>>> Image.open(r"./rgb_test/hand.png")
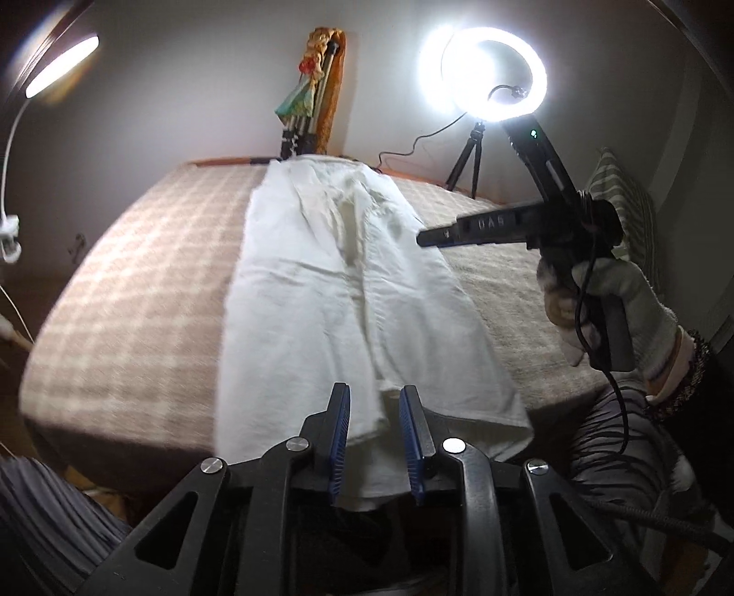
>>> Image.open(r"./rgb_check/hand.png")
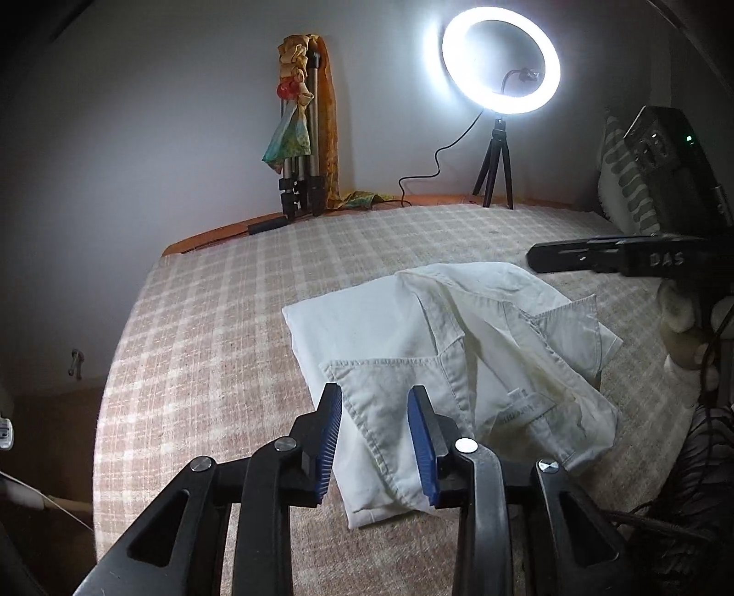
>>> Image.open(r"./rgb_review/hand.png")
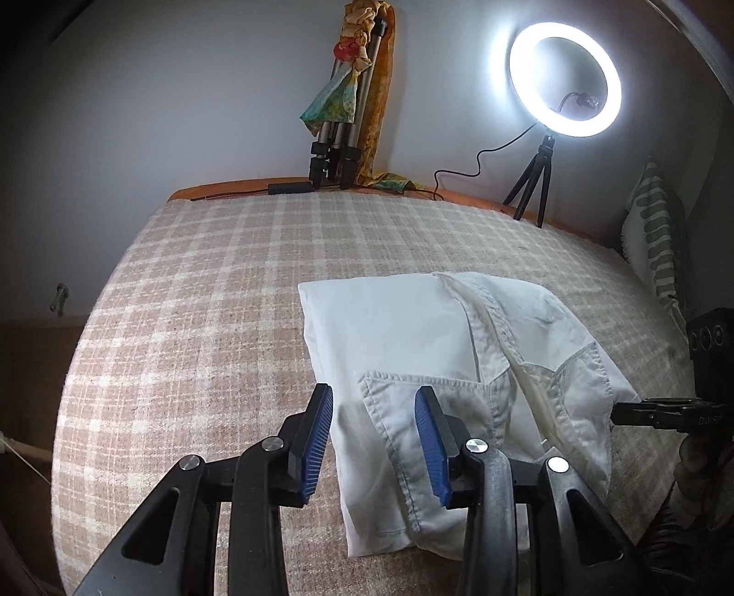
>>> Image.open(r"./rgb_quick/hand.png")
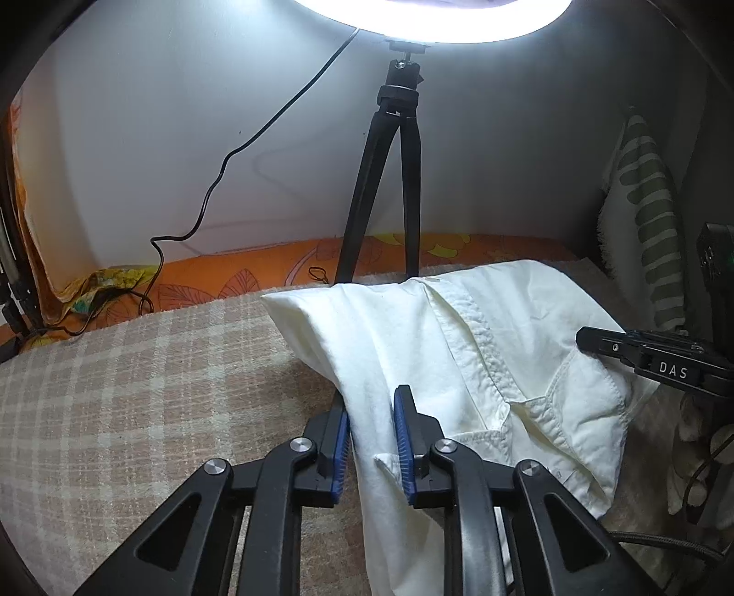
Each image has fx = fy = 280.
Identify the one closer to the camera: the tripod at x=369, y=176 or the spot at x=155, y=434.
The spot at x=155, y=434.

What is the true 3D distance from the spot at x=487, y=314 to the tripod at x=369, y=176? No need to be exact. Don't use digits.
One hundred thirty-four millimetres.

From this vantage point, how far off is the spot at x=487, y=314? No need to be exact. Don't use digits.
One hundred eighty-three millimetres.

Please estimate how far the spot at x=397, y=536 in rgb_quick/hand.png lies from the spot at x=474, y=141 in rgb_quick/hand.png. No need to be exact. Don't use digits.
Three hundred seventy-six millimetres.

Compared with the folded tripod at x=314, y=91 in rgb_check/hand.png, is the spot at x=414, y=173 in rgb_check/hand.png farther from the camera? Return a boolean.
True

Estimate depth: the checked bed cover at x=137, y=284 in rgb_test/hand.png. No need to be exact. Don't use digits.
Two hundred four millimetres.

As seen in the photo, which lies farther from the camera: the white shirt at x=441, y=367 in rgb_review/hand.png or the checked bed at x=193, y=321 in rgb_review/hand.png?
The checked bed.

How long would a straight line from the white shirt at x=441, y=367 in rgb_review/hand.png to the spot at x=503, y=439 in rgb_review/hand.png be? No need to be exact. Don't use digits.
Fifty-six millimetres.

